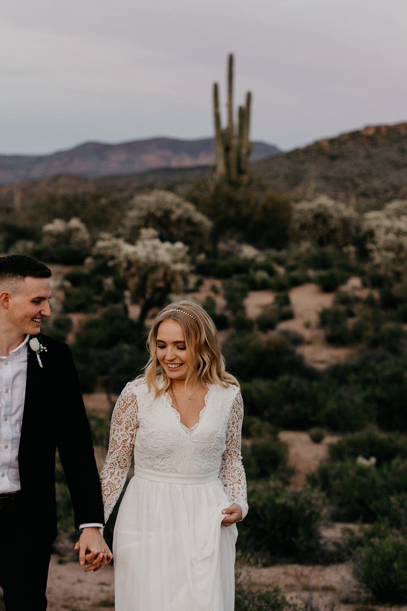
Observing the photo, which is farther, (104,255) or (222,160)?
(222,160)

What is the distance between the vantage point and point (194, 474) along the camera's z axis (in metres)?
3.68

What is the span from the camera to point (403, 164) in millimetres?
58804

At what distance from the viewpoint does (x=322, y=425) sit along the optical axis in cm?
1382

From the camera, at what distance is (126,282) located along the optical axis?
21.6m

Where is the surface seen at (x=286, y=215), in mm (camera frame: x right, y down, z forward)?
(3128, -3381, 32937)

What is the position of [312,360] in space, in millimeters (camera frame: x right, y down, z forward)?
(2284, 1168, 18130)

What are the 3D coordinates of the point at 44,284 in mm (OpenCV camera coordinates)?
(-646, -85, 3472)

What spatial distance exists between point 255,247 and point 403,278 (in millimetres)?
10560

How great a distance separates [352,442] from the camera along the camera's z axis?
11.9m

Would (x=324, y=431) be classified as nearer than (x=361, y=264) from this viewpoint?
Yes

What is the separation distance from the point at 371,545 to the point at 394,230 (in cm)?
1854

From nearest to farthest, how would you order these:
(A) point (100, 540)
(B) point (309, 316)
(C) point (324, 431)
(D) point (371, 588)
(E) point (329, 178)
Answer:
(A) point (100, 540) → (D) point (371, 588) → (C) point (324, 431) → (B) point (309, 316) → (E) point (329, 178)

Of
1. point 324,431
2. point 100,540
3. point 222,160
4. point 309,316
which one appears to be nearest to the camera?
point 100,540

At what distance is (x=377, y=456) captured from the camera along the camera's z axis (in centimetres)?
1173

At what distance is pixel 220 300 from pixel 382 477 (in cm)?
1318

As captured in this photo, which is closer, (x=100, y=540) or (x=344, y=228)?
(x=100, y=540)

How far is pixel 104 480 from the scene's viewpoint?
3.80 metres

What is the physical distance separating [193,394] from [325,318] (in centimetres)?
1643

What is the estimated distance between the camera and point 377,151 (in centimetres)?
6338

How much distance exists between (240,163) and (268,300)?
11.0m

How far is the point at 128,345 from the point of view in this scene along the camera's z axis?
59.9ft

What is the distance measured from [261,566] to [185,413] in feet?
14.2
